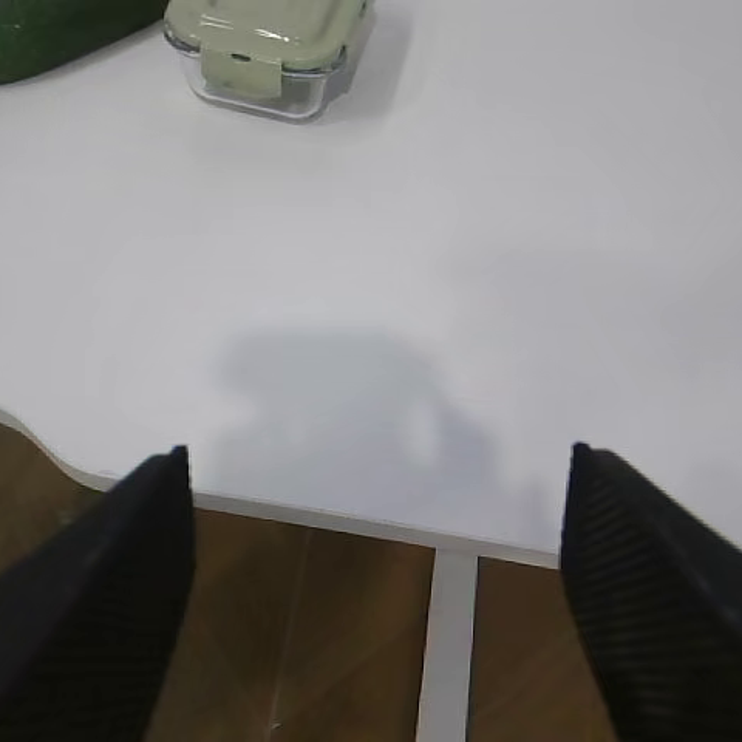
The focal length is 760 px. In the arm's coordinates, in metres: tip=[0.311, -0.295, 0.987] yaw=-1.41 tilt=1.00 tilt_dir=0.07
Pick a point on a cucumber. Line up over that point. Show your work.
Cucumber: at (34, 34)
Where the gripper would land: (295, 693)
Gap right in the image ≈ -0.164 m
Gap up in the image ≈ 0.344 m
Image right, in the arm's axes = (cos(yaw), sin(yaw)) = (cos(-1.41), sin(-1.41)) = (0.160, -0.987)
Image up, in the arm's axes = (-sin(yaw), cos(yaw)) = (0.987, 0.160)
Move = gap right * image right + gap up * image up = -0.164 * (0.160, -0.987) + 0.344 * (0.987, 0.160) = (0.313, 0.217) m
New position = tip + move = (0.311, -0.295) + (0.313, 0.217) = (0.624, -0.078) m
Distance to move = sqrt(0.313^2 + 0.217^2) = 0.381 m
Lined up already (within 0.02 m)? 0.381 >= 0.02, so no
